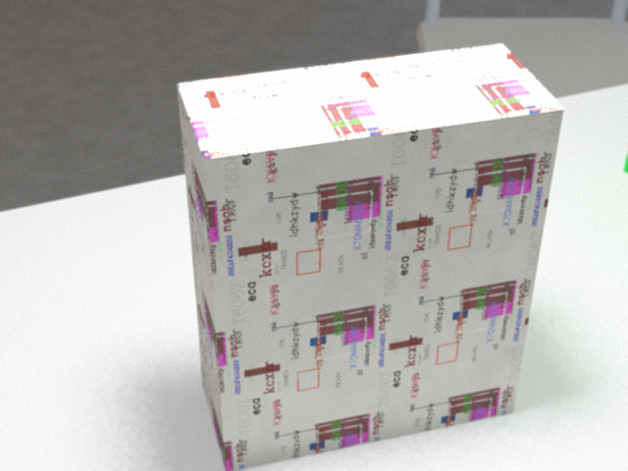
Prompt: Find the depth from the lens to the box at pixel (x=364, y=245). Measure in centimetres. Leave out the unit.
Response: 45.4

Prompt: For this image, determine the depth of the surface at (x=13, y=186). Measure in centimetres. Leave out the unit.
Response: 243.5

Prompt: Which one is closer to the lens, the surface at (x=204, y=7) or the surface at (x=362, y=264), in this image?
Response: surface at (x=362, y=264)

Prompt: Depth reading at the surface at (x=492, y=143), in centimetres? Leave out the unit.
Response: 44.0

